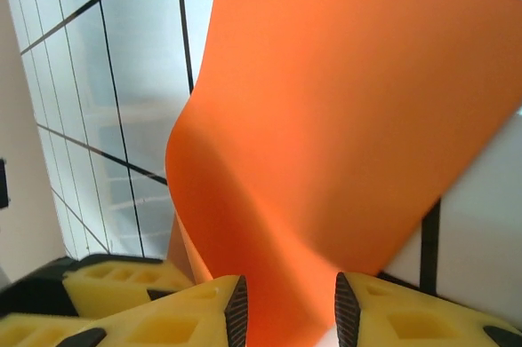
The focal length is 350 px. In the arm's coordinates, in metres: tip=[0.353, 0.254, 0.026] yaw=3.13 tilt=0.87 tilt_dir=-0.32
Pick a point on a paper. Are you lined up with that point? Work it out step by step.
Paper: at (356, 123)
Where the gripper would land if it went straight down: (325, 274)
Gap right in the picture ≈ 0.010 m
Gap up in the picture ≈ 0.044 m
Picture right, in the arm's axes = (cos(yaw), sin(yaw)) = (cos(3.13), sin(3.13)) = (-1.000, 0.012)
Picture up, in the arm's axes = (-sin(yaw), cos(yaw)) = (-0.012, -1.000)
Move = gap right × picture right + gap up × picture up = 0.010 × (-1.000, 0.012) + 0.044 × (-0.012, -1.000) = (-0.011, -0.044) m
Goal = tip + move = (0.353, 0.254) + (-0.011, -0.044) = (0.342, 0.210) m
Distance to move = √((-0.011)² + (-0.044)²) = 0.045 m
Lined up (within 0.02 m)? 0.045 ≥ 0.02, so no
